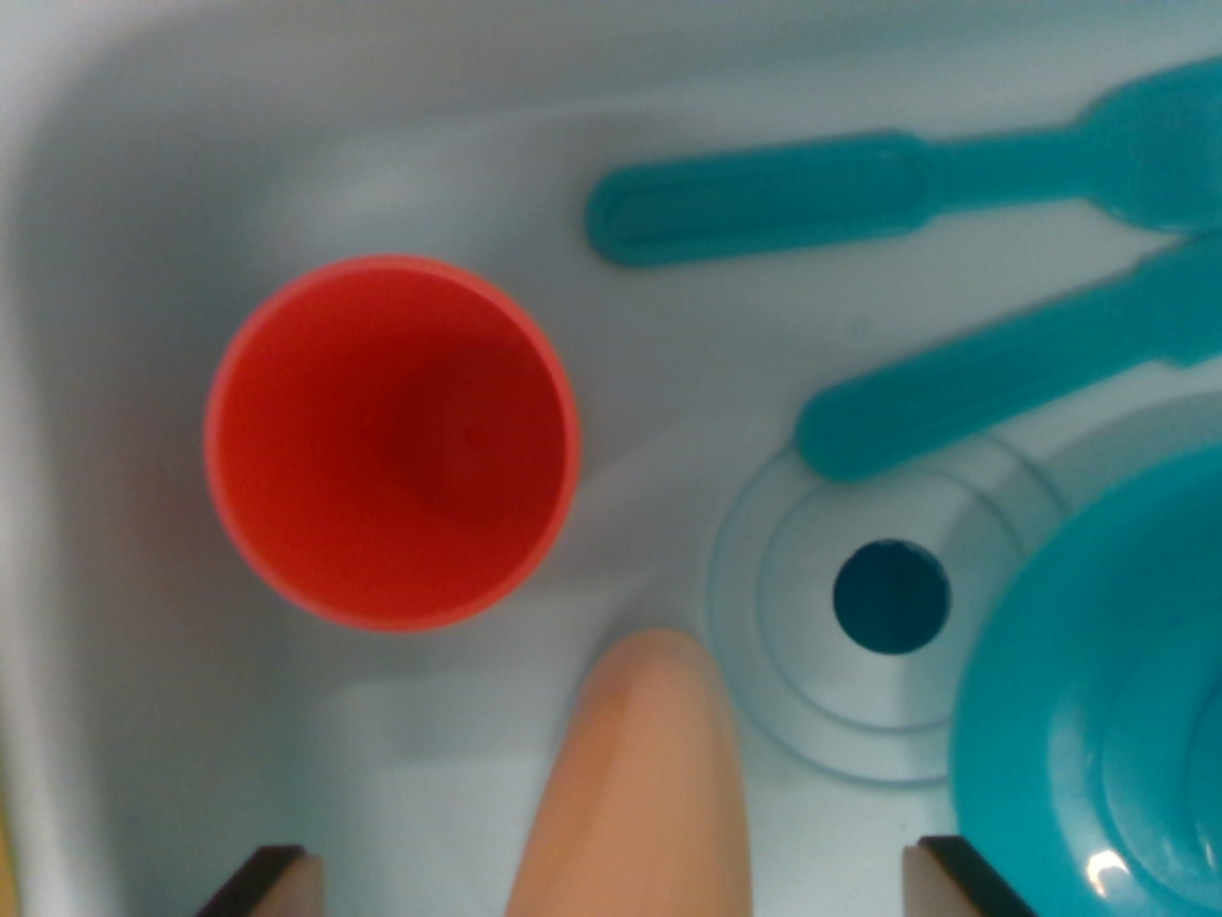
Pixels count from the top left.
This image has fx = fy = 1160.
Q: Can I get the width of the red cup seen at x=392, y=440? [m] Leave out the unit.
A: 0.040
